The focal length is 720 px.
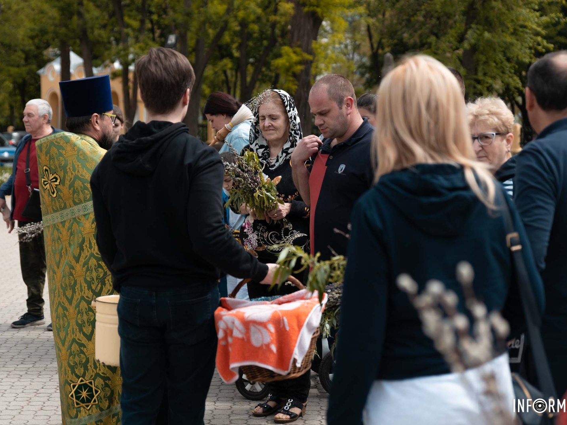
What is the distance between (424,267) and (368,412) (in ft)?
1.58

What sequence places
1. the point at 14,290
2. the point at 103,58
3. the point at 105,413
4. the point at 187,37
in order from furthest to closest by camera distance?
the point at 103,58 → the point at 187,37 → the point at 14,290 → the point at 105,413

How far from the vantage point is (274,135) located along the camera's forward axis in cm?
524

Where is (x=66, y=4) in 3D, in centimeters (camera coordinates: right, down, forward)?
(-737, -706, 2446)

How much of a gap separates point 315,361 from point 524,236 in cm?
380

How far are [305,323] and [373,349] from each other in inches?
45.0

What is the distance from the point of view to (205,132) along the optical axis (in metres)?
38.0

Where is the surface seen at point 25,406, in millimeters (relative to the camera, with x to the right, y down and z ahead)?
(-1951, 1465, 5460)

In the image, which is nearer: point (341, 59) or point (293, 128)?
point (293, 128)

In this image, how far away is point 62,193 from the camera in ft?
14.1

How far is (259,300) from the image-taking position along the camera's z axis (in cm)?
373

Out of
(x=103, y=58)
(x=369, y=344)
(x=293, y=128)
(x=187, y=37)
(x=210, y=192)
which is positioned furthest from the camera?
(x=103, y=58)

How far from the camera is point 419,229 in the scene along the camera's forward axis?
2068 mm

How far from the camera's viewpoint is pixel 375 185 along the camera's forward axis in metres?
2.14

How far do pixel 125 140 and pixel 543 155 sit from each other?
5.73 feet

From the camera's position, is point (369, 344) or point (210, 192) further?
point (210, 192)

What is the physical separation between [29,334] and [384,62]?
14275mm

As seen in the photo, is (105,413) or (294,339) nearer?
(294,339)

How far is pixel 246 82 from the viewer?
31.8m

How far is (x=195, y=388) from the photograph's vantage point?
325 centimetres

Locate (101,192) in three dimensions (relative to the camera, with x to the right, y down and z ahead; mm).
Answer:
(-831, -89, 3281)

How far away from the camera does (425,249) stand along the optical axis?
6.77 ft

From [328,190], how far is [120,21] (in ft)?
70.8
